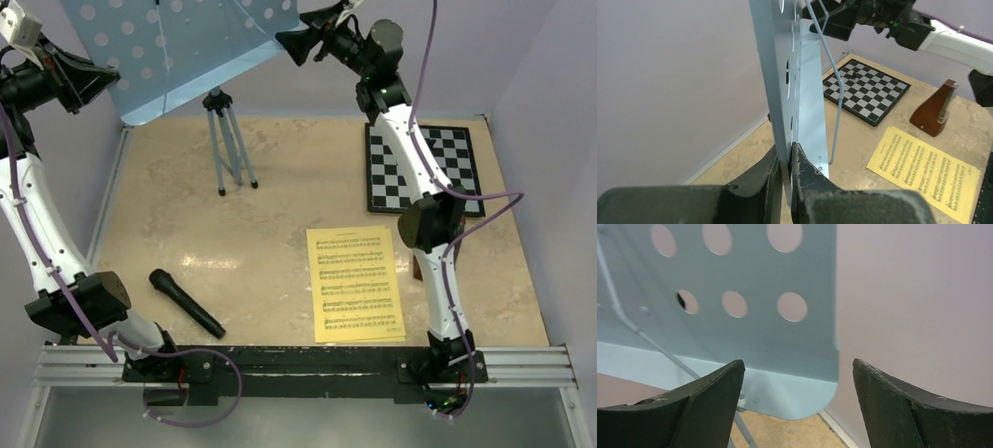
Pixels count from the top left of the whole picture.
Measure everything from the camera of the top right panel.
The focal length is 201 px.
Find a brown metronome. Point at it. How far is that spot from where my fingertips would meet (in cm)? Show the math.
Where the fingertips would meet: pixel (787, 146), depth ≈ 14.8 cm
Brown metronome: pixel (934, 110), depth ≈ 68.8 cm
Ahead = object depth − fingertip depth = 68.8 − 14.8 = 54.0 cm
Right of the fingertips ≈ 48.0 cm
Down from the fingertips ≈ -3.6 cm
Total distance = √(ahead² + right² + down²) = √(54.0² + 48.0² + (-3.6)²) = 72.3 cm
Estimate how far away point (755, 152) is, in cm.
71.3
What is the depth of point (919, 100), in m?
0.862
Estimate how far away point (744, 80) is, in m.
0.671
